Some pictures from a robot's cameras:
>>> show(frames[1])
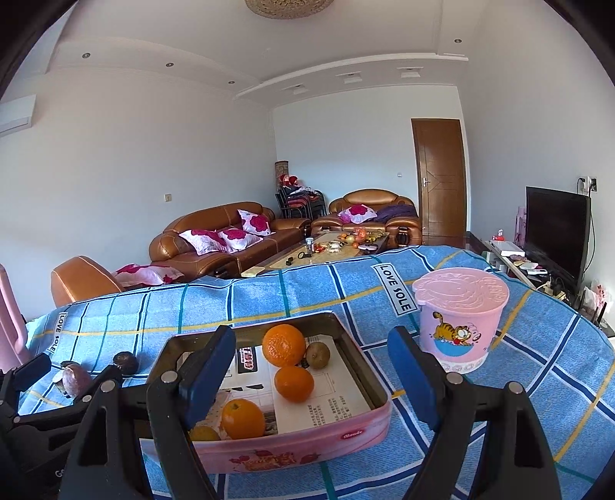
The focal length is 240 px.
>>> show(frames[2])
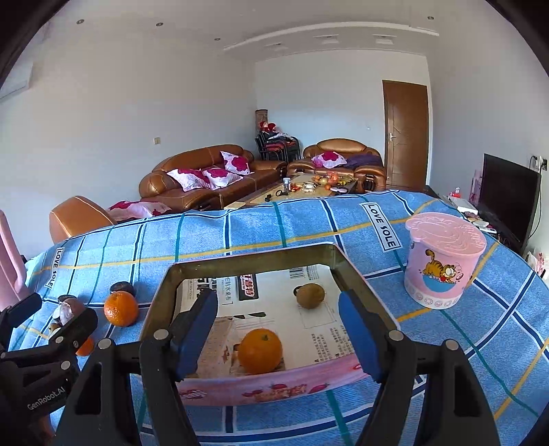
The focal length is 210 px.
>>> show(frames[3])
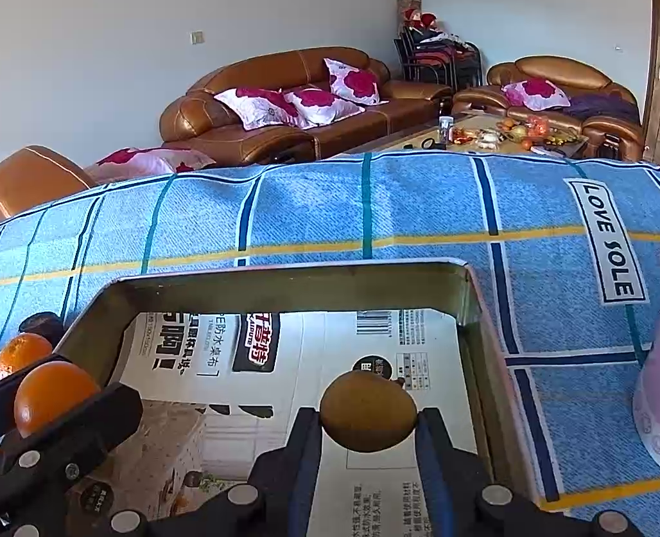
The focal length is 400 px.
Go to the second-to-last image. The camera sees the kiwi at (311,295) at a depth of 206 millimeters.
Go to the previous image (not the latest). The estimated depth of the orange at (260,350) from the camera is 138 millimeters.
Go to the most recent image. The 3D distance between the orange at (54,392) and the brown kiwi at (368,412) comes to 101 millimeters.
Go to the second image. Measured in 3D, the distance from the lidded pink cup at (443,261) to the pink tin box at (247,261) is 215 millimeters.
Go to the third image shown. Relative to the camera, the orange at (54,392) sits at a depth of 99 millimeters.
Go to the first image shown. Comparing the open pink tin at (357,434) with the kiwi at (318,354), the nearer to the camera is the open pink tin.
